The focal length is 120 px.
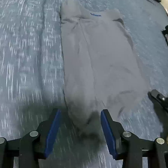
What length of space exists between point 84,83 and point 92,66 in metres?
0.035

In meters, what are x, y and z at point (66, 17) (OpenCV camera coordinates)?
(-0.031, -0.123, 0.191)

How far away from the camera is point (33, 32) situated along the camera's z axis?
0.499ft

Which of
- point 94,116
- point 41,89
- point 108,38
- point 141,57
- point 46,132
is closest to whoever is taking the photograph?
point 46,132

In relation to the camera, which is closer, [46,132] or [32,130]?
[46,132]

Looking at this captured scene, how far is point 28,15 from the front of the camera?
154 mm

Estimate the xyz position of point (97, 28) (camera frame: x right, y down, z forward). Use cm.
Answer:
(2.8, -11.5, 22.1)

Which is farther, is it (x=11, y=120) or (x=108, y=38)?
(x=108, y=38)

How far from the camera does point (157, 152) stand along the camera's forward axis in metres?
0.055

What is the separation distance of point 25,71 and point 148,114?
257mm

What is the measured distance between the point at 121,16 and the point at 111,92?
0.255 m

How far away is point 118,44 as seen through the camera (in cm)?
24.0

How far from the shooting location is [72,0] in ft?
0.710

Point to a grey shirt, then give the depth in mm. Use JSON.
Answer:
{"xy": [98, 57], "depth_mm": 199}

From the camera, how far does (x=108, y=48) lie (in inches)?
8.59

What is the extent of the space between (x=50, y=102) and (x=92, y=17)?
19.9 centimetres

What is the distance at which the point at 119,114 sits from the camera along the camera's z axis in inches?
7.36

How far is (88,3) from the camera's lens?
24.0cm
